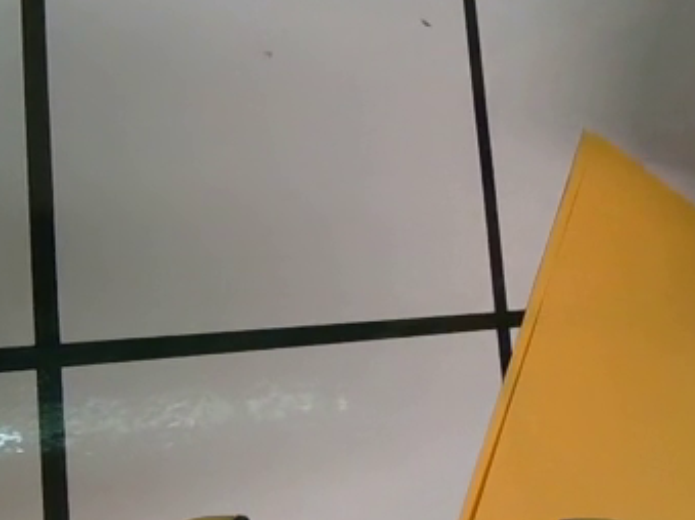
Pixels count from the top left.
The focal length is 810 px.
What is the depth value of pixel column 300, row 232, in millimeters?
About 164 mm
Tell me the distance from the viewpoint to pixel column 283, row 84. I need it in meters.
About 0.167 m
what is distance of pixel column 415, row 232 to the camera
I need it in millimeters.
About 178 mm
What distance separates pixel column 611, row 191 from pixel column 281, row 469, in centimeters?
About 11.7 cm
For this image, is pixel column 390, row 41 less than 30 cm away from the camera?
Yes
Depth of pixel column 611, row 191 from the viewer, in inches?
About 8.4 in
